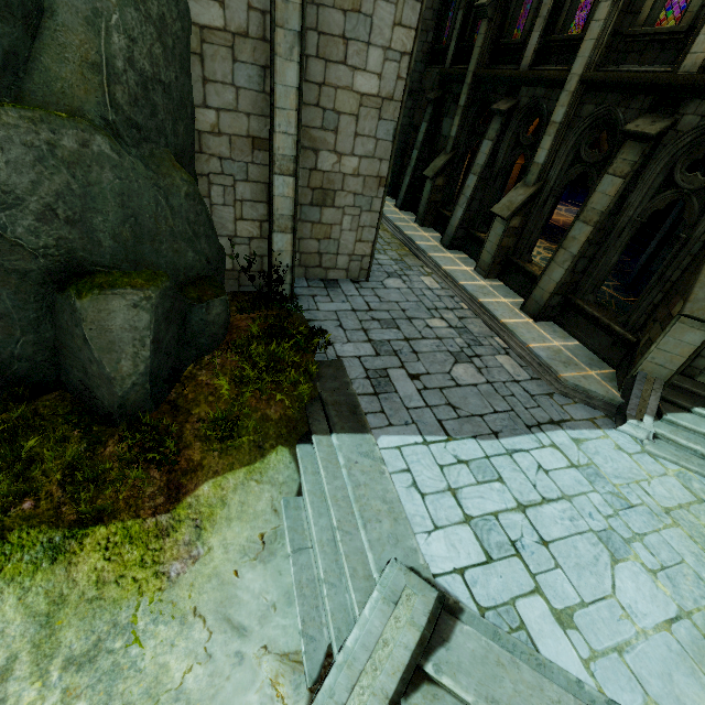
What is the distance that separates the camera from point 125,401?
5.16 meters

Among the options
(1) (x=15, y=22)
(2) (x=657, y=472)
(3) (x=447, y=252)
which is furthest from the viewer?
(3) (x=447, y=252)

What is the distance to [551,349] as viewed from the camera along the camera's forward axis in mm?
8688

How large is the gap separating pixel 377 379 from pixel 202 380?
10.8ft

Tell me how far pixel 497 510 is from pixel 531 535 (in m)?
0.52

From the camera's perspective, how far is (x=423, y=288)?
36.4 feet

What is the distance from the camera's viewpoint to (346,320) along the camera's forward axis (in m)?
8.81

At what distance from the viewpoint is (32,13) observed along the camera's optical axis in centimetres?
396

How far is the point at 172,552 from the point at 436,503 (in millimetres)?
3642

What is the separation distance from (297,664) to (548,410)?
6146mm

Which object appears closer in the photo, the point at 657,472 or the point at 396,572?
the point at 396,572

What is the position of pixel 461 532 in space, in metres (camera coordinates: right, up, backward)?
(1.49, -2.47, -4.84)

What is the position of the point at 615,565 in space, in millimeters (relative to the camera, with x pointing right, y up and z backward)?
(3593, -2915, -4820)

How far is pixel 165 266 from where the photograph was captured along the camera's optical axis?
5.73 meters

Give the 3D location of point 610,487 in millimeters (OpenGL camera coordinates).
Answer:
(4325, -2259, -5902)

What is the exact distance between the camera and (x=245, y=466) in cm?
545

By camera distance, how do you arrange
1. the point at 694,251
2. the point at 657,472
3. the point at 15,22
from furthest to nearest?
the point at 694,251 → the point at 657,472 → the point at 15,22

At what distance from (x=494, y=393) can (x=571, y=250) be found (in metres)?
4.52

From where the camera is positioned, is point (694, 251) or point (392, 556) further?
point (694, 251)

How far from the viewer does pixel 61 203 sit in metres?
4.30

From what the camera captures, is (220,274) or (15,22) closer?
(15,22)

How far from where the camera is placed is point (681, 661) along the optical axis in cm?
403

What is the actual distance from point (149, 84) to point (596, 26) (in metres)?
10.1
